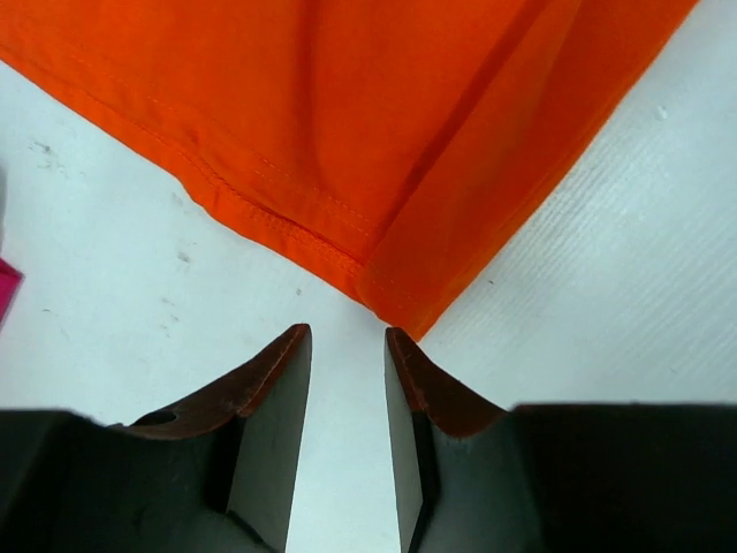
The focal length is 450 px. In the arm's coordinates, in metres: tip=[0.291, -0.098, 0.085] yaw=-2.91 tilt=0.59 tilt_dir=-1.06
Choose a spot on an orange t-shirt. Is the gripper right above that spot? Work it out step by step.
Orange t-shirt: pixel (377, 138)
Going straight down, the gripper lands at: (376, 279)
Error right in the image ~ 0.000 m
Error up in the image ~ 0.062 m
Image right, in the arm's axes = (cos(yaw), sin(yaw)) = (cos(-2.91), sin(-2.91)) = (-0.973, -0.230)
Image up, in the arm's axes = (-sin(yaw), cos(yaw)) = (0.230, -0.973)
Move = error right * image right + error up * image up = 0.000 * (-0.973, -0.230) + 0.062 * (0.230, -0.973) = (0.014, -0.060) m
Goal = tip + move = (0.291, -0.098) + (0.014, -0.060) = (0.305, -0.158) m
Length of the move = sqrt(0.014**2 + (-0.060)**2) = 0.062 m
Lined up (within 0.02 m)? 0.062 >= 0.02, so no
